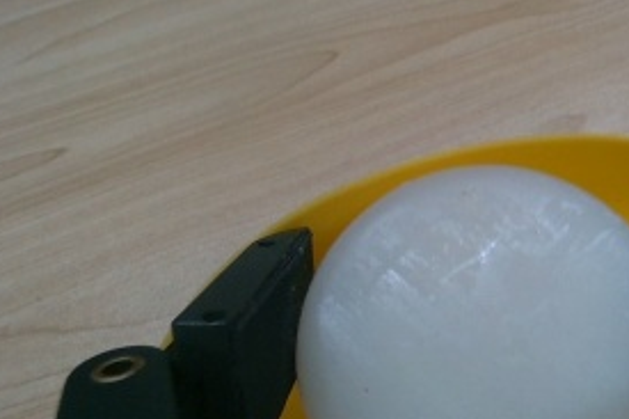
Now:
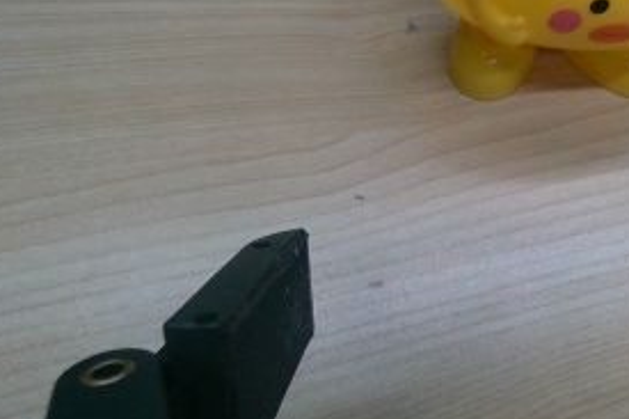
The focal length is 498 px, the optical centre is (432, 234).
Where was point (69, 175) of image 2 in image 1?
out of view
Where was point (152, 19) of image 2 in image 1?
out of view
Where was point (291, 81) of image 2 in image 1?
out of view
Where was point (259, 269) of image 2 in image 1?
on the gripper
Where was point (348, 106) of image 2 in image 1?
out of view
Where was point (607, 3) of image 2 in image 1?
out of view
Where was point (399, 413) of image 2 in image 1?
out of view
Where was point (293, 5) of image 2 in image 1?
hidden
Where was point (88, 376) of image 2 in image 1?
on the gripper
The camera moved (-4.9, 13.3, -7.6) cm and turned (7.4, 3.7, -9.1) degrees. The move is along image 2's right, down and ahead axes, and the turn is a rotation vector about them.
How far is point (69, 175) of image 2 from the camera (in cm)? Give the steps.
Match in image 1: out of view, so can't triangulate
Depth by eye ≈ 15.1 cm
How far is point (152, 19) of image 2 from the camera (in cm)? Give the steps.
Match in image 1: out of view, so can't triangulate
Depth by eye ≈ 18.8 cm
